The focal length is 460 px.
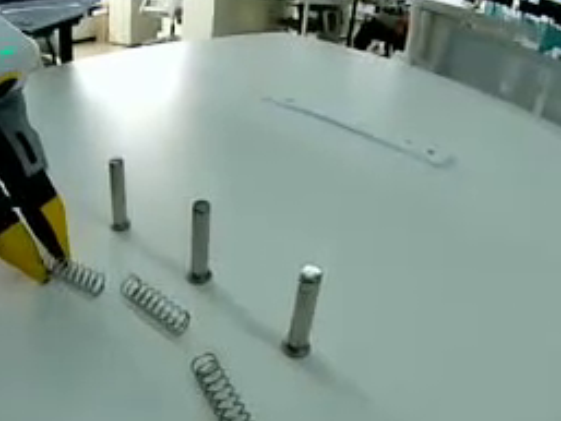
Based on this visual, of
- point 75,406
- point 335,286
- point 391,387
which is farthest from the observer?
point 335,286

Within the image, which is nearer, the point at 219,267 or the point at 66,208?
the point at 219,267

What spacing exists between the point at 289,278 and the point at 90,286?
139 millimetres

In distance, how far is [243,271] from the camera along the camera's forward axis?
0.327 m

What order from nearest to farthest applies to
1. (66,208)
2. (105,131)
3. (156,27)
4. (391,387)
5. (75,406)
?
(75,406), (391,387), (66,208), (105,131), (156,27)

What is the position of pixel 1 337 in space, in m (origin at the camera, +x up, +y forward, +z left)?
(-0.074, 0.240, 0.173)

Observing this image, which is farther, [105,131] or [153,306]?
[105,131]

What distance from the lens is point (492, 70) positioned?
1049 millimetres

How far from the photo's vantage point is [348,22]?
3939 mm

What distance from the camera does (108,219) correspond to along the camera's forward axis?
36.5 cm

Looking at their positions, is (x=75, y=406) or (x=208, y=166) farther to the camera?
(x=208, y=166)

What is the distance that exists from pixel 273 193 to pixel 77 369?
0.830 feet

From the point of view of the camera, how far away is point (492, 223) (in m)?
0.448

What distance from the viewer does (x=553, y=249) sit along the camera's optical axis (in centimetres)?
42.4

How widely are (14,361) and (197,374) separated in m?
0.111

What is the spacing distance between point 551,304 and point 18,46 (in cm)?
43.7

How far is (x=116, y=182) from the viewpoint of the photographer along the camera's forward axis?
33.3 centimetres

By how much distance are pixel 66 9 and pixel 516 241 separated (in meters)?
0.927

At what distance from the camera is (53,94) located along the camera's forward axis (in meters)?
0.653

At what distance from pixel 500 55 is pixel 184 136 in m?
0.885

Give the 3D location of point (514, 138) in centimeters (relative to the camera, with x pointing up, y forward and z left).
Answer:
(14.1, 75.7, -42.1)

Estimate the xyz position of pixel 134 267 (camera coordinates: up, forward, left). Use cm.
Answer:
(-3.9, 31.5, 10.4)

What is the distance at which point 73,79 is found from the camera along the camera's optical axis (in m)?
0.729
